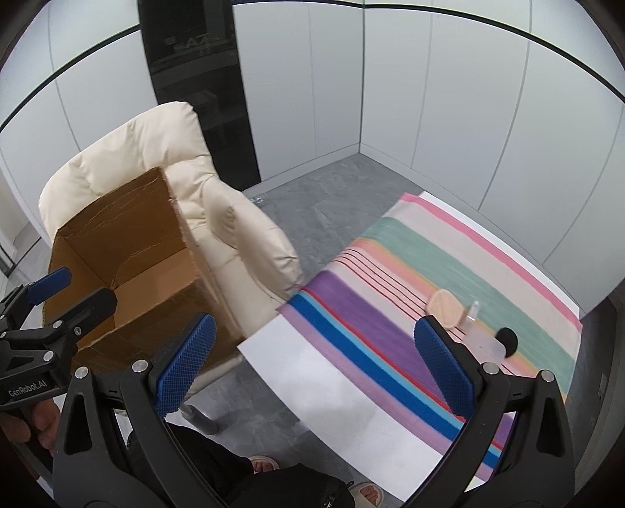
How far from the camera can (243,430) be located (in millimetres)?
575

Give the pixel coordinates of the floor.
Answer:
[324, 195]

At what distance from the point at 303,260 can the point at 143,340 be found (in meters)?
0.827

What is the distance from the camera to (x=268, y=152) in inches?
45.84

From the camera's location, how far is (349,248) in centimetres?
45.7

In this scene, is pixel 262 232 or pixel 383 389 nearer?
pixel 383 389

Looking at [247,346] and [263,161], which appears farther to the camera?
[263,161]

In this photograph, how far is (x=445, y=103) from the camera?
87.7 cm

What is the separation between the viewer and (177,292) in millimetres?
199

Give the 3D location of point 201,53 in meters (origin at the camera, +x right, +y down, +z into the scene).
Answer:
(-0.436, -0.753, 0.634)

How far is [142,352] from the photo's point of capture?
209mm

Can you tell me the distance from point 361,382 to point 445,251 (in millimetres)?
300

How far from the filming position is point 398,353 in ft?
1.024

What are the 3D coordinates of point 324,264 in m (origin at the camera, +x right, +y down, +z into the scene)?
(0.044, 0.076, 0.993)

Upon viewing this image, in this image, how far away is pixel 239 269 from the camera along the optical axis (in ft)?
1.575

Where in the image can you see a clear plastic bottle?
(479, 332)

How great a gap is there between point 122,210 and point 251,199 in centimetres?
86.6

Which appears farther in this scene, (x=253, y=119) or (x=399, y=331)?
(x=253, y=119)

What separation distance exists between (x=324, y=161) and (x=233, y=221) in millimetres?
1149

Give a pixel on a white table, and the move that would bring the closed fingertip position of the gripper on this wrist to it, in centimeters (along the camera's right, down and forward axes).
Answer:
[335,402], offset (2.8, 17.4, 14.5)

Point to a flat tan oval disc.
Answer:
(445, 309)
